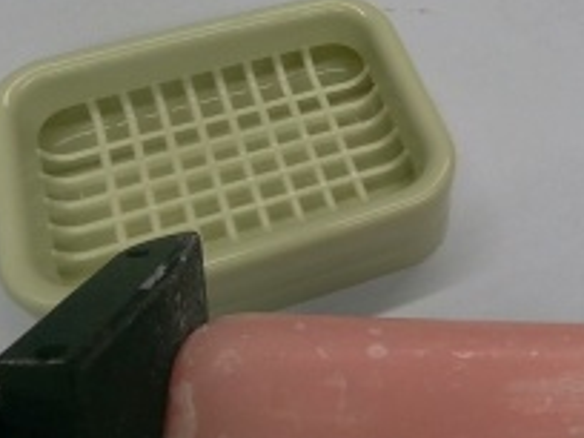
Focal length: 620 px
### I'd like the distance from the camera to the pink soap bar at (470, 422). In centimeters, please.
Depth: 7.2 cm.

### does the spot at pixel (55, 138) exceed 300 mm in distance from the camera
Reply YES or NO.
NO

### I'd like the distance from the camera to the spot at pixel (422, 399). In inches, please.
Estimated at 2.9 in.

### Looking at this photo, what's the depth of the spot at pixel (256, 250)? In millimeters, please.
Close to 159 mm.

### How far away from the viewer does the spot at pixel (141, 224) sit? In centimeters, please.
I'd estimate 18.3 cm.

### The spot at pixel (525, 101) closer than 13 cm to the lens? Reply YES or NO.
NO

